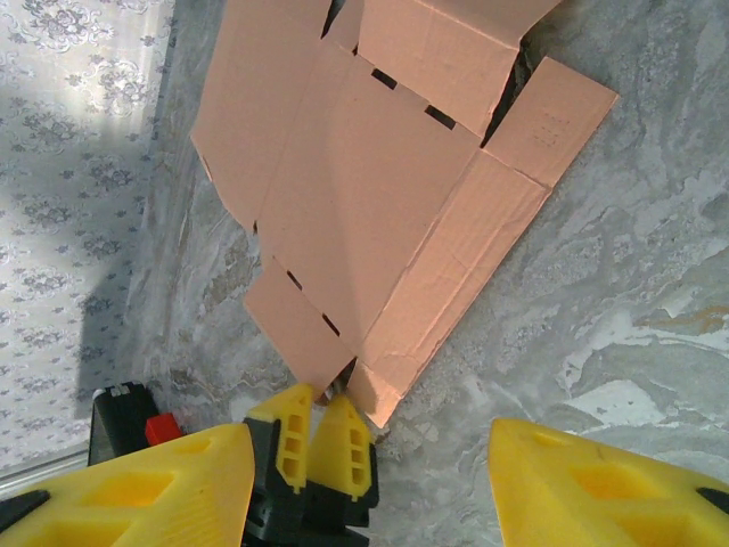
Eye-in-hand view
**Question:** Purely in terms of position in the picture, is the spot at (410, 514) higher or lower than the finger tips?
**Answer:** Lower

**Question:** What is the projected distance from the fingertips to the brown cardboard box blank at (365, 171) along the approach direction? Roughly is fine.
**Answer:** Roughly 7in

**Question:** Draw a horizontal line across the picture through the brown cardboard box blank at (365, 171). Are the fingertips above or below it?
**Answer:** Below

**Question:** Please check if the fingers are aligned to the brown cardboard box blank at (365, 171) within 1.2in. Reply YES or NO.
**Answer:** YES

